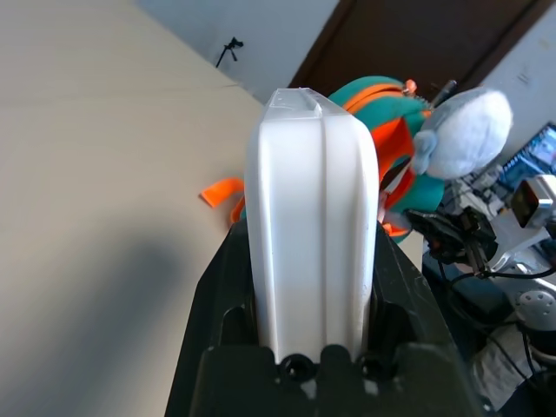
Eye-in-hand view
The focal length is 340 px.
Pixel [115, 173] and the case located at [312, 200]: which is further from the camera?
pixel [115, 173]

How far is the case located at [312, 200] away from pixel [371, 28]? No need to be exact.
~95 inches

Which object, pixel [538, 82] or pixel [119, 147], has more distance to the camera?
pixel [538, 82]

What depth does the camera see pixel [498, 187] at? No need to be exact.
~77 inches

